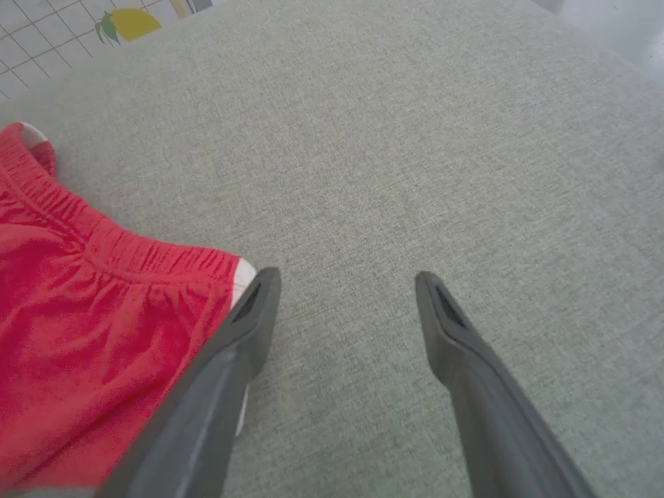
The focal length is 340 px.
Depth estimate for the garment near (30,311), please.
0.147 meters.
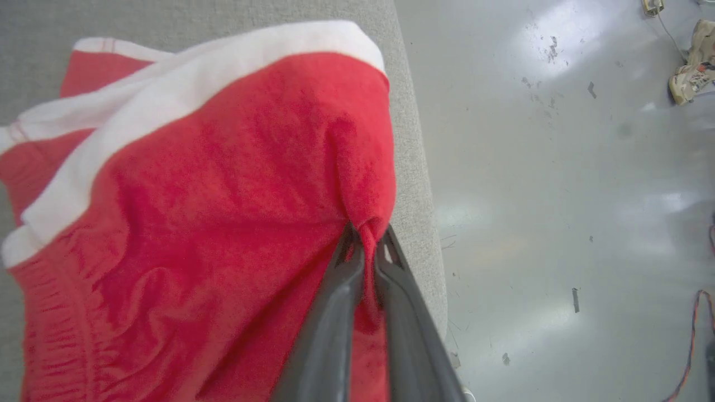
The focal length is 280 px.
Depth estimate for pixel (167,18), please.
0.134 meters.
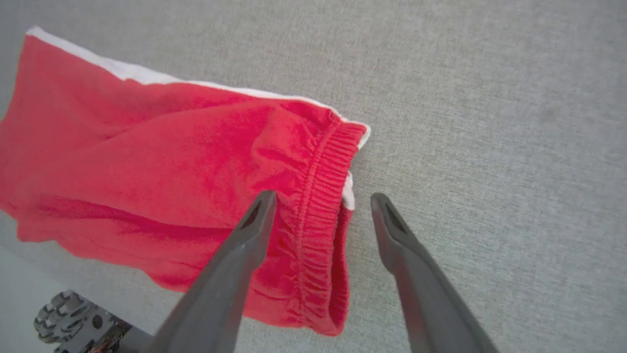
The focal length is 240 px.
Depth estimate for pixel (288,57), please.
0.158 meters.
